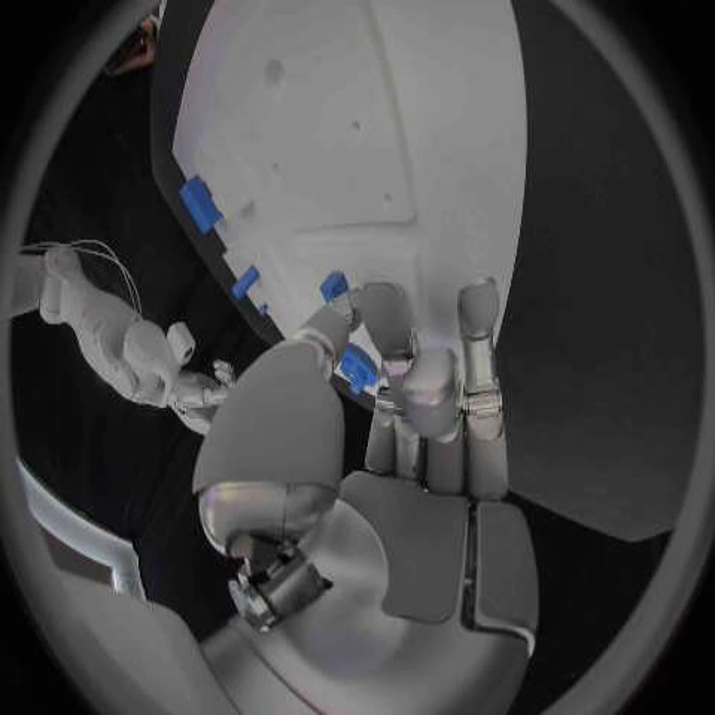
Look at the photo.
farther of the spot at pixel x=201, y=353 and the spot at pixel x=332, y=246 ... The spot at pixel x=201, y=353.
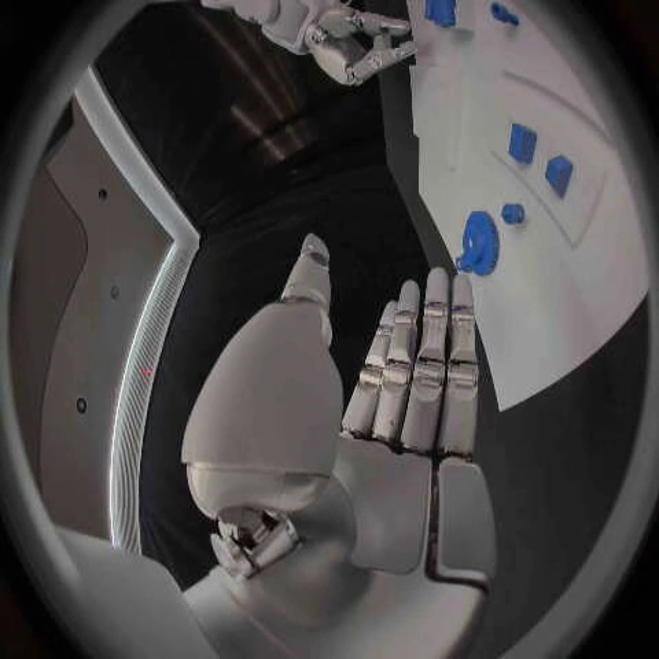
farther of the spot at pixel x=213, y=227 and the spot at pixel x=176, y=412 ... The spot at pixel x=213, y=227.
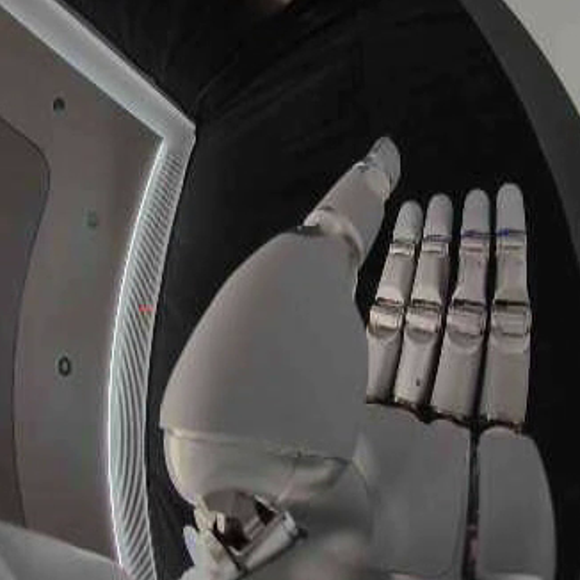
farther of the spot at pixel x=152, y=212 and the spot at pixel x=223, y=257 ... The spot at pixel x=152, y=212.
